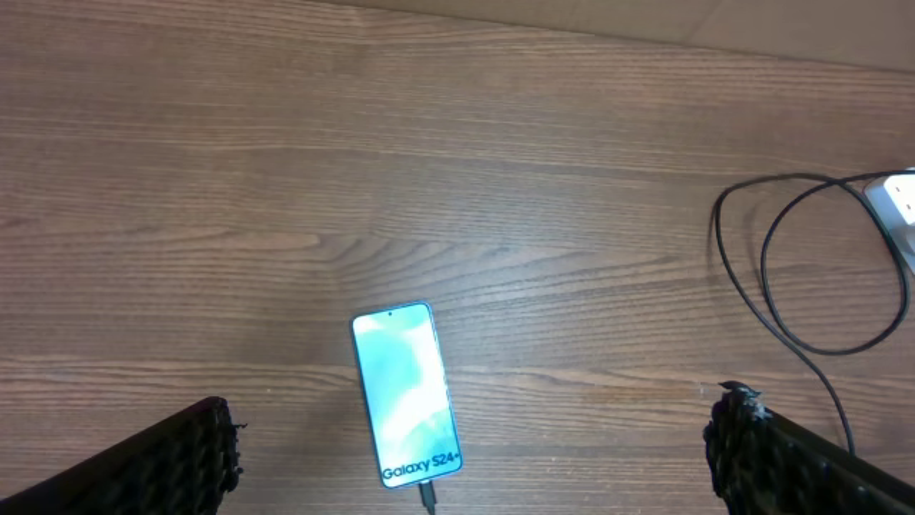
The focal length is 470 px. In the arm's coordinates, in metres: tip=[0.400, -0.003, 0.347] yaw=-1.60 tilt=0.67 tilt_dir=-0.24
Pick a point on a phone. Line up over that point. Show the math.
Phone: pixel (395, 341)
Spot straight below the gripper: (397, 365)
Offset right in the picture ≈ -0.003 m
Offset up in the picture ≈ 0.023 m
Picture right, in the arm's axes = (cos(yaw), sin(yaw)) = (cos(-1.60), sin(-1.60)) = (-0.029, -1.000)
Picture up, in the arm's axes = (-sin(yaw), cos(yaw)) = (1.000, -0.029)
Move = offset right × picture right + offset up × picture up = -0.003 × (-0.029, -1.000) + 0.023 × (1.000, -0.029) = (0.023, 0.002) m
Target = tip + move = (0.400, -0.003) + (0.023, 0.002) = (0.423, -0.001) m
Distance to move = √(0.023² + 0.002²) = 0.023 m
Lined up before the move (within 0.02 m)? 0.023 ≥ 0.02, so no
